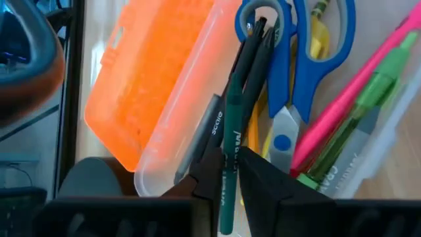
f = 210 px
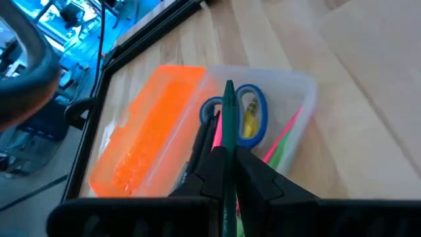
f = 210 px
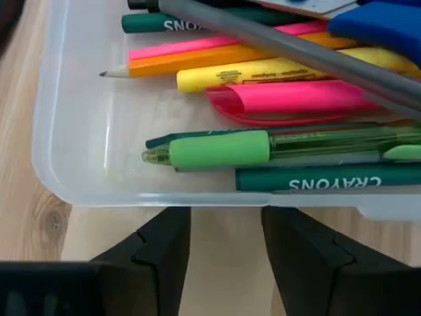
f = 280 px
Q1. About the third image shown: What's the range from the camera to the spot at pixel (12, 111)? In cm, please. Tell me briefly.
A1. Roughly 13 centimetres.

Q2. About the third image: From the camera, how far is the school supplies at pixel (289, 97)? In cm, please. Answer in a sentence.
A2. Its depth is about 10 centimetres.

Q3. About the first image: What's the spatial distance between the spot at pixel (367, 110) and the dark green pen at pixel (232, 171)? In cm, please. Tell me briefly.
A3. Around 8 centimetres.

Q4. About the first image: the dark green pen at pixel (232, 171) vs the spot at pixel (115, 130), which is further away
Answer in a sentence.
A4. The spot at pixel (115, 130) is further away.

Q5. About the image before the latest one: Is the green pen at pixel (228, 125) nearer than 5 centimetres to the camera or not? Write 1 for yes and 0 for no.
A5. 0

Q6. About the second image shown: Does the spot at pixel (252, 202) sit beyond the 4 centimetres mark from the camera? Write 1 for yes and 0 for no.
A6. 1

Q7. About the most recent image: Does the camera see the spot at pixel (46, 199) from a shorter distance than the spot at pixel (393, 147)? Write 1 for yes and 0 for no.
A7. 0

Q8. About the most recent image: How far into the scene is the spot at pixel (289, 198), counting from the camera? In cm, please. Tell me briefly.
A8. Looks like 11 centimetres.

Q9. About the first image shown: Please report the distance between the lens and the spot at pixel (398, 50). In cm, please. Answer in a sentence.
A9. It's roughly 12 centimetres from the lens.

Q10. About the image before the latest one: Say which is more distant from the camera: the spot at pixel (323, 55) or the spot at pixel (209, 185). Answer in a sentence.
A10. The spot at pixel (323, 55) sits farther back.

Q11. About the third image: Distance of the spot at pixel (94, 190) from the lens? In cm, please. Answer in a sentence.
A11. The spot at pixel (94, 190) sits about 12 centimetres away.

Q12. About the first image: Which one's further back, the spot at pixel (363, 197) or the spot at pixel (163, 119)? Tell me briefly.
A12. The spot at pixel (163, 119), by depth.

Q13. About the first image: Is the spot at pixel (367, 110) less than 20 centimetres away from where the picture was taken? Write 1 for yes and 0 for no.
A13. 1

